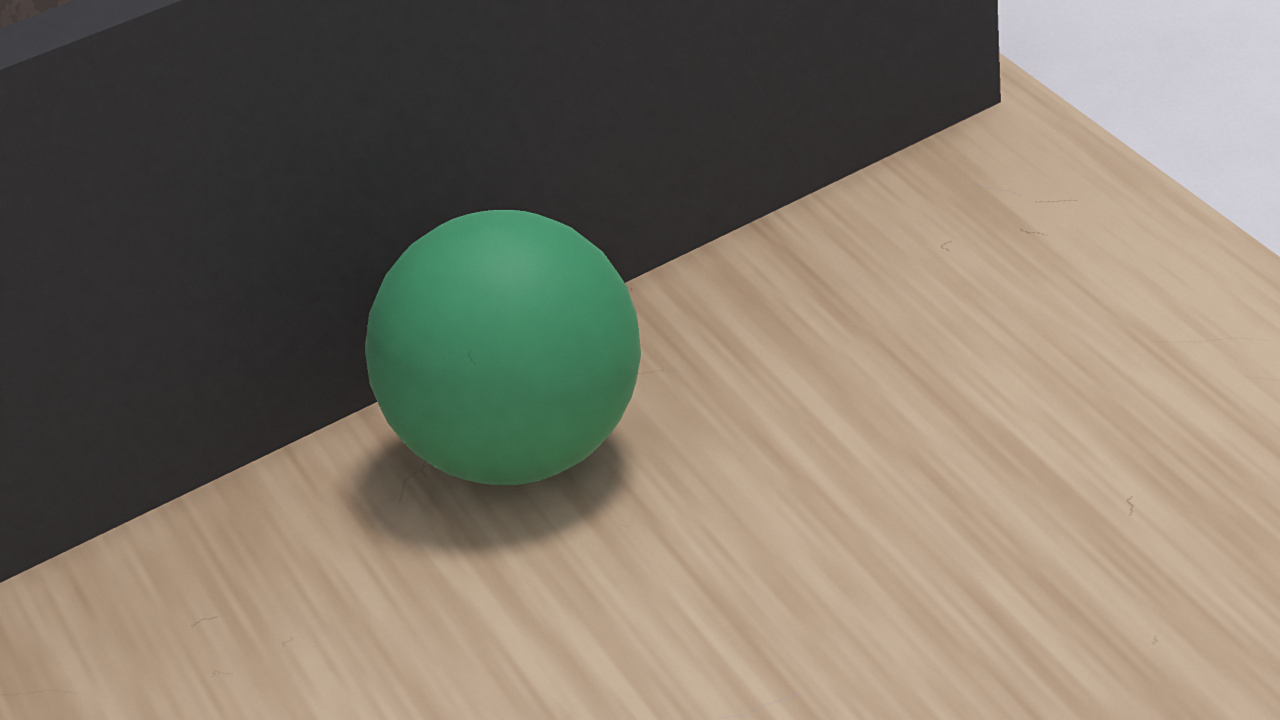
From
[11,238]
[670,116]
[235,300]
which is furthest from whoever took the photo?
[670,116]

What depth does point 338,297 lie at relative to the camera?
1.656 feet

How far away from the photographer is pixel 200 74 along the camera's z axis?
47.4cm

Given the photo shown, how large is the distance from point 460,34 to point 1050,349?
0.102 metres

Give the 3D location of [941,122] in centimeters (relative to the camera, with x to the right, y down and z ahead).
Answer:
(5.2, -4.1, 58.3)

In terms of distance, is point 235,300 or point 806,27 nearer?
point 235,300

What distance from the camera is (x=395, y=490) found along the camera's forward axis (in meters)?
0.494

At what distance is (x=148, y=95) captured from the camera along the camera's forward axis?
0.470 meters

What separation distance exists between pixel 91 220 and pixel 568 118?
87mm

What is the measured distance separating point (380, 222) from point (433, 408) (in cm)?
4.5

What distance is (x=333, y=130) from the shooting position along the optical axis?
49.4 cm

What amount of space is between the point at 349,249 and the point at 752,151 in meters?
0.082

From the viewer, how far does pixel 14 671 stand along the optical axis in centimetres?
46.0

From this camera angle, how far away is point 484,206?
1.701ft

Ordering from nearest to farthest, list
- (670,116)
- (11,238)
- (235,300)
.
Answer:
(11,238) < (235,300) < (670,116)

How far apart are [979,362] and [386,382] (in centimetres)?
9.5

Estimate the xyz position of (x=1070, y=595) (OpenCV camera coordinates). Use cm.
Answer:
(5.8, 3.2, 45.6)

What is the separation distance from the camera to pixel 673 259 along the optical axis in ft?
1.804

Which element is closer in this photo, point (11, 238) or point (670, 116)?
point (11, 238)

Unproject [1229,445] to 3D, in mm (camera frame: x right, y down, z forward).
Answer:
(85, 12, 486)

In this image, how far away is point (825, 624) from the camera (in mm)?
454

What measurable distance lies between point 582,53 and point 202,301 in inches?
2.95

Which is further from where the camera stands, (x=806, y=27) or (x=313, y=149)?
(x=806, y=27)
